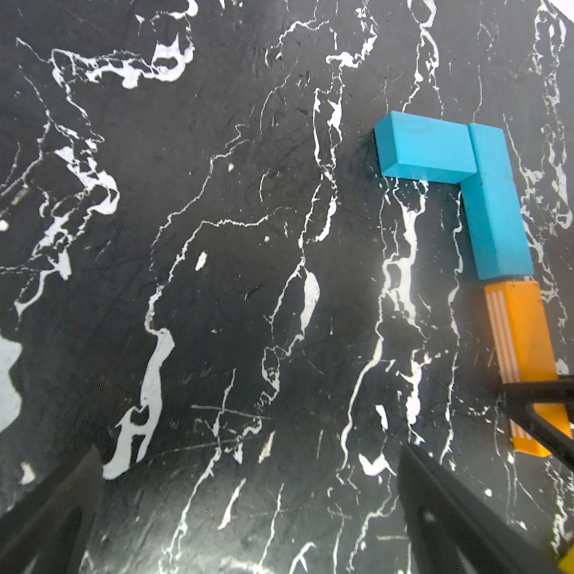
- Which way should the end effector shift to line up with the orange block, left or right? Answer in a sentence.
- Horizontally, the orange block is offset from the gripper to the right.
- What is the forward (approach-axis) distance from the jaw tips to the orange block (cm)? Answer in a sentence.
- Counting only the direction the gripper points, the orange block is ahead of the jaw tips by 9.4cm.
